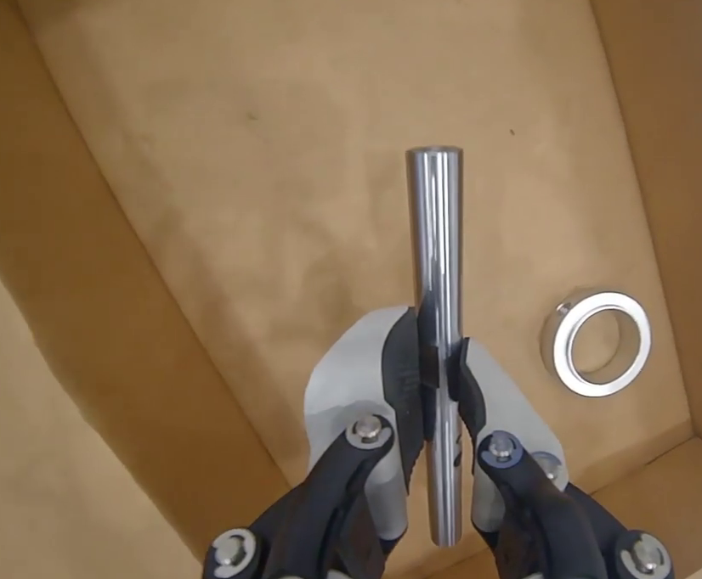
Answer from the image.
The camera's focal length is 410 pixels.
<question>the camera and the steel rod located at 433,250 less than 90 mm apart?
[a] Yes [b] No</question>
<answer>[b]</answer>
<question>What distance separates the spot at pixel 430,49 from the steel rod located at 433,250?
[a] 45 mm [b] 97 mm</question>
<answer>[b]</answer>
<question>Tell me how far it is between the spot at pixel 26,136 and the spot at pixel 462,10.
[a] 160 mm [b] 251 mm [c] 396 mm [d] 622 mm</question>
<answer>[a]</answer>
